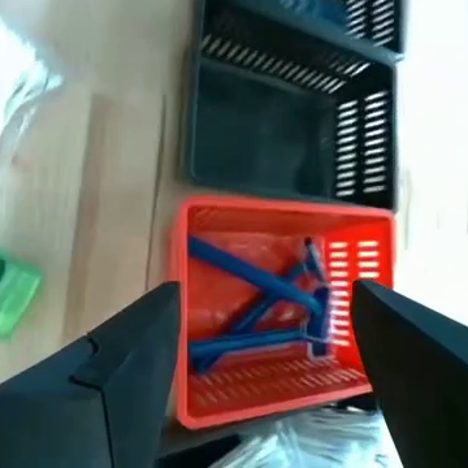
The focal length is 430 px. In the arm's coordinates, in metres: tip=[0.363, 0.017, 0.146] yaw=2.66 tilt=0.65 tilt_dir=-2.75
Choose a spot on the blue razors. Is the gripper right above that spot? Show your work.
Blue razors: at (268, 298)
Where the gripper would land: (136, 294)
Error right in the picture ≈ 0.086 m
Error up in the picture ≈ -0.003 m
Picture right, in the arm's axes = (cos(yaw), sin(yaw)) = (cos(2.66), sin(2.66)) = (-0.886, 0.463)
Picture up, in the arm's axes = (-sin(yaw), cos(yaw)) = (-0.463, -0.886)
Move = error right × picture right + error up × picture up = 0.086 × (-0.886, 0.463) + (-0.003) × (-0.463, -0.886) = (-0.075, 0.042) m
New position = tip + move = (0.363, 0.017) + (-0.075, 0.042) = (0.288, 0.059) m
Distance to move = √((-0.075)² + 0.042²) = 0.086 m
Lined up (within 0.02 m)? 0.086 ≥ 0.02, so no
